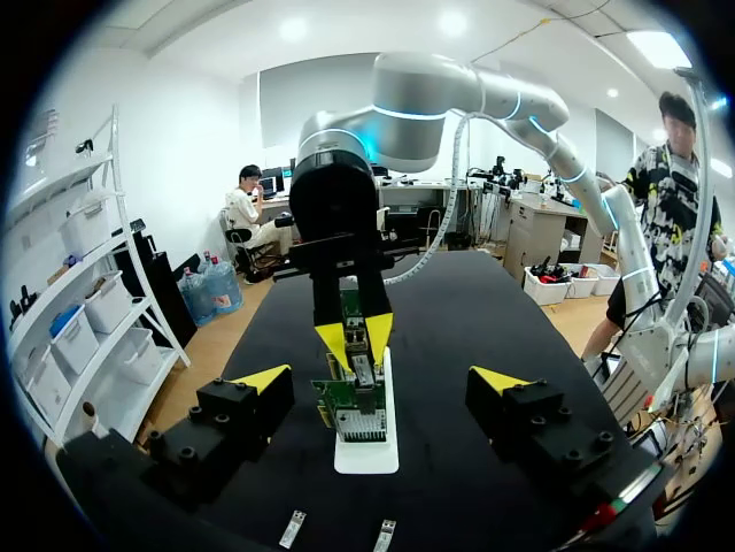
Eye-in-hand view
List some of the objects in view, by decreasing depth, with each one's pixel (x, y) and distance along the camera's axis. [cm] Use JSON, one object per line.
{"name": "computer monitor", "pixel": [277, 174], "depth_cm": 269.4}
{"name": "computer monitor", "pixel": [268, 183], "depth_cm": 268.2}
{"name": "black office chair", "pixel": [257, 262], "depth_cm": 237.7}
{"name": "blue water jug", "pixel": [225, 293], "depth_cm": 172.0}
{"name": "gray cabinet", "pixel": [535, 232], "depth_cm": 165.2}
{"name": "white storage bin", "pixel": [541, 293], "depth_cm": 161.2}
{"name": "white storage bin", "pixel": [579, 288], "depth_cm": 159.4}
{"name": "blue water jug", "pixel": [193, 289], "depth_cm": 150.5}
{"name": "white plastic stand", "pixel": [349, 458], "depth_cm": 24.4}

